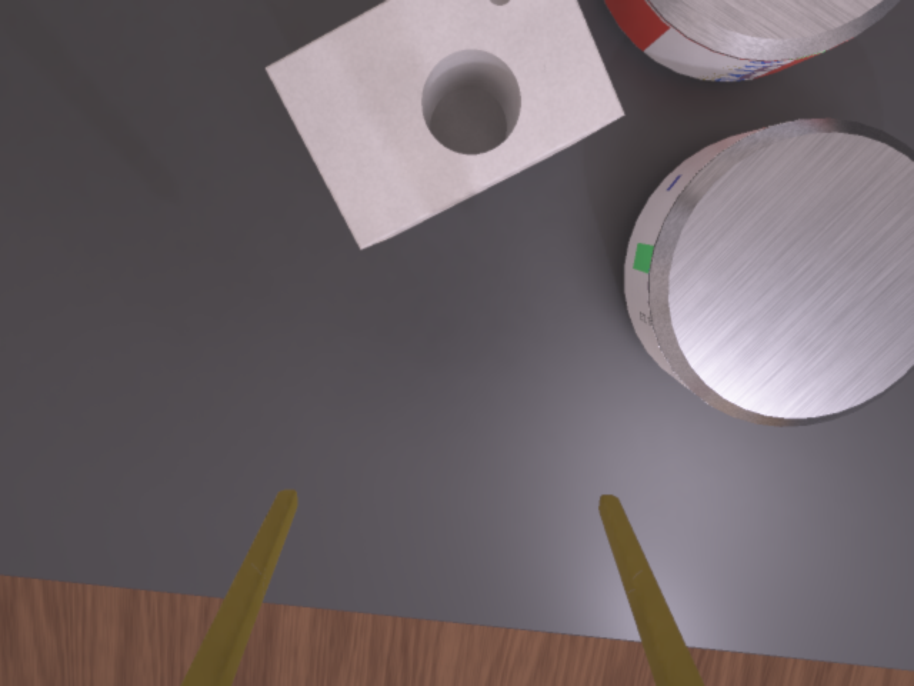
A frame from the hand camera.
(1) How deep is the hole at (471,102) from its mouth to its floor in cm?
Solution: 4
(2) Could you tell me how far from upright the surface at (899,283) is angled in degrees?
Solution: 90
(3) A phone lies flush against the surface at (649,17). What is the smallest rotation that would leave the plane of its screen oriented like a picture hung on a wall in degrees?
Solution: 0
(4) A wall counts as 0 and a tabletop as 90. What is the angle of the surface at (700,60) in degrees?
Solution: 0
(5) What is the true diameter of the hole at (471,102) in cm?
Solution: 2
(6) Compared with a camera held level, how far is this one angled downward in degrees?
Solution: 78
